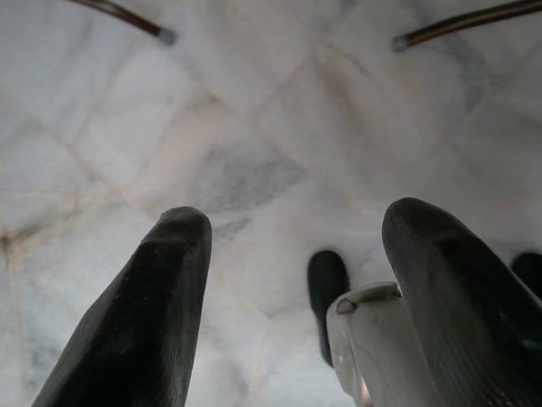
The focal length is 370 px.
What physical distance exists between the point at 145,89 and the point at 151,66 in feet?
0.146

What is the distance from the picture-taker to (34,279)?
0.696 metres

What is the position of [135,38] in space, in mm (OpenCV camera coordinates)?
(-258, -313, 699)

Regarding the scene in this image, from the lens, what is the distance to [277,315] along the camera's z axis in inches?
25.51

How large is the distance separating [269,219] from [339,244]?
129 millimetres

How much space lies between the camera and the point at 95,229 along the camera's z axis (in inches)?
27.05

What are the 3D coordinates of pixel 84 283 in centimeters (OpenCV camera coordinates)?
(-34.6, 14.8, 68.5)

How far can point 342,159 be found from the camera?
64.9 cm

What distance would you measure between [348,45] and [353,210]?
0.298 meters

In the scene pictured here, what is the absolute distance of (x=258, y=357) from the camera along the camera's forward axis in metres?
0.649

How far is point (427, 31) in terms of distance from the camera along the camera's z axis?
601mm

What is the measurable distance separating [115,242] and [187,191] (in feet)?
0.542

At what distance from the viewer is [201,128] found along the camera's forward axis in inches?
26.58

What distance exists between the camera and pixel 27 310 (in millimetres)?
695

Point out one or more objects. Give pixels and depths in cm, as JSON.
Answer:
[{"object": "floor", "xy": [254, 119], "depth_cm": 66.7}]
